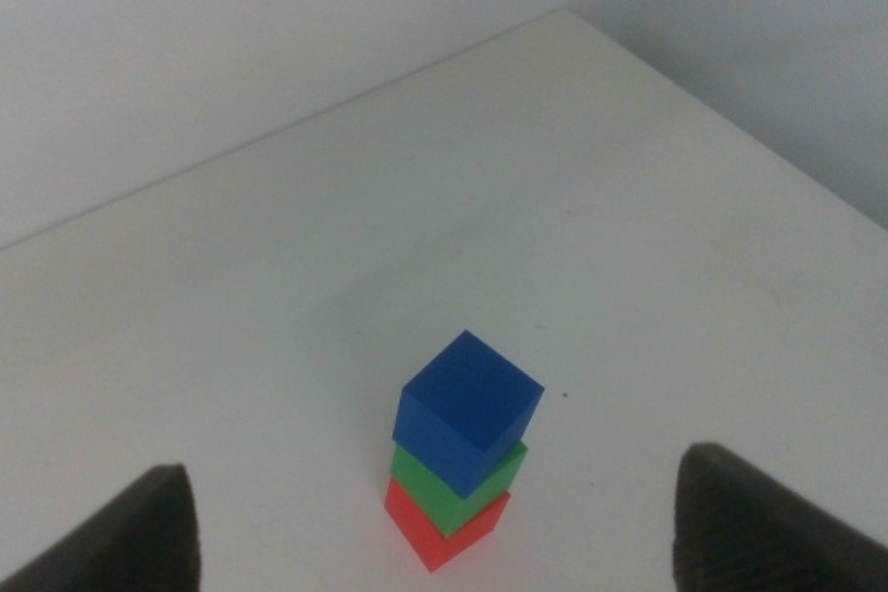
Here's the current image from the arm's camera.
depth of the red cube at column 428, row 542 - 44.7cm
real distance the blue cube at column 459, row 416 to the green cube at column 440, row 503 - 6.9cm
